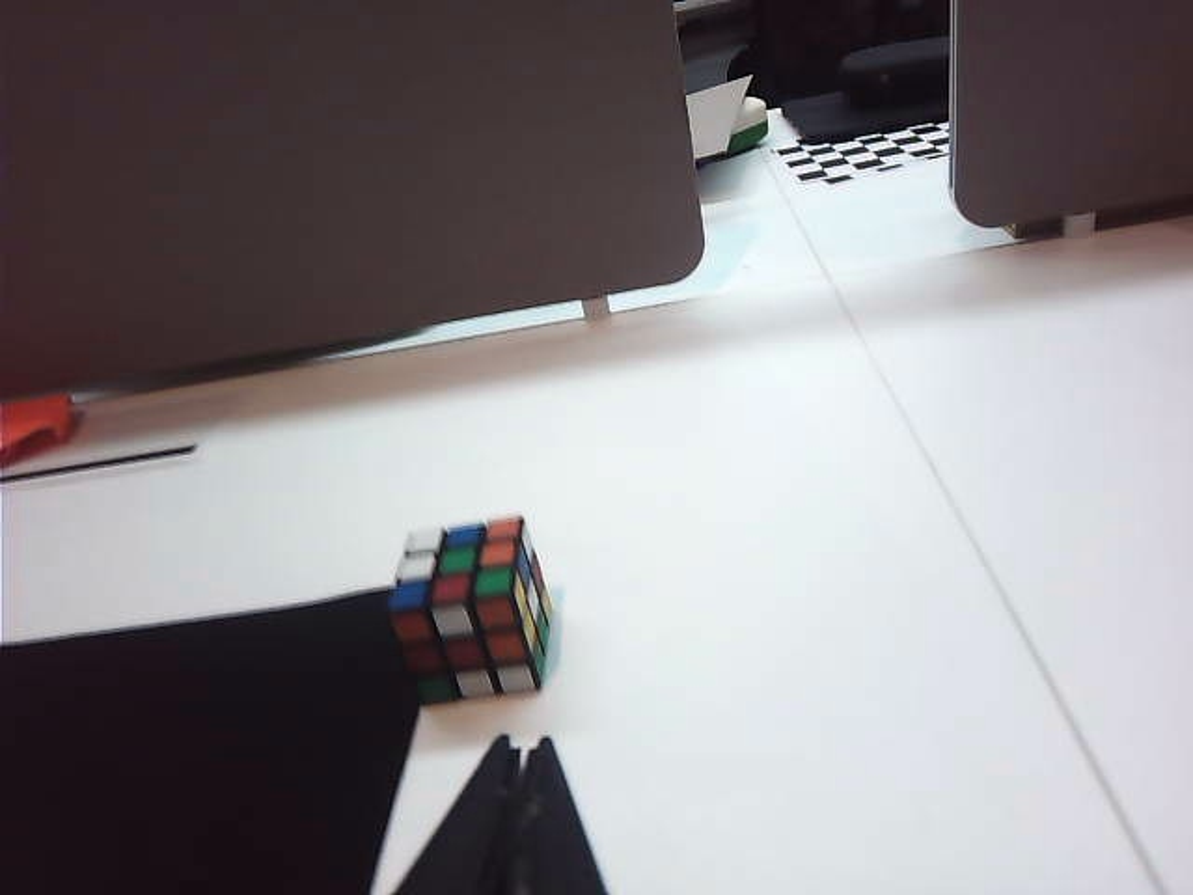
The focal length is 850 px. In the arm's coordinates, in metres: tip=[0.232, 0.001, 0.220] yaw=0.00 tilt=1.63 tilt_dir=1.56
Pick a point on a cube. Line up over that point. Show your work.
Cube: pixel (470, 608)
Where the gripper would land: below the picture
Offset right in the picture ≈ -0.080 m
Offset up in the picture ≈ 0.215 m
Picture right, in the arm's axes = (cos(yaw), sin(yaw)) = (cos(0.00), sin(0.00)) = (1.000, 0.000)
Picture up, in the arm's axes = (-sin(yaw), cos(yaw)) = (0.000, 1.000)
Move = offset right × picture right + offset up × picture up = -0.080 × (1.000, 0.000) + 0.215 × (0.000, 1.000) = (-0.080, 0.215) m
New position = tip + move = (0.232, 0.001) + (-0.080, 0.215) = (0.152, 0.216) m
Length of the move = √((-0.080)² + 0.215²) = 0.229 m
Lined up before the move (within 0.02 m)? 0.229 ≥ 0.02, so no
